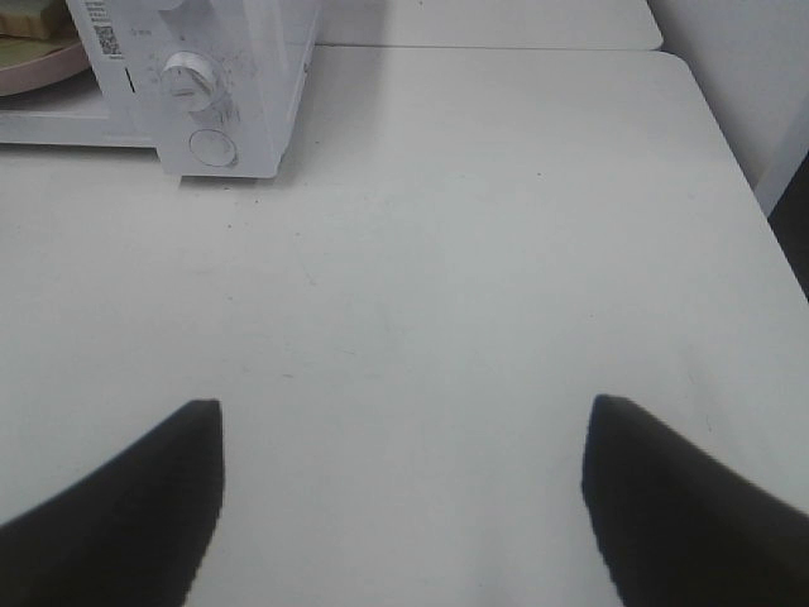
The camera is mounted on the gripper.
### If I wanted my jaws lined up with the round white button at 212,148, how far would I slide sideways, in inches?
left by 5.6

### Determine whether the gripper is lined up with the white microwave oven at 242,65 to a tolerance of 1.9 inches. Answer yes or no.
no

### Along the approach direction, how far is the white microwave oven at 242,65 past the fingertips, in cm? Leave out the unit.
37.1

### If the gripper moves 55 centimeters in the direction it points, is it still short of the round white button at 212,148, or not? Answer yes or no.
no

